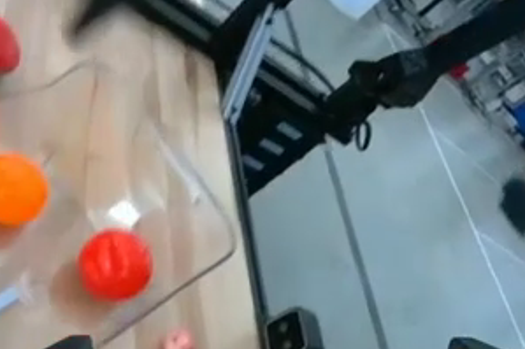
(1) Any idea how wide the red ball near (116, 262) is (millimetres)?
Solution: Looks like 52 millimeters.
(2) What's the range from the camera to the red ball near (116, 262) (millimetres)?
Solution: About 412 millimeters.
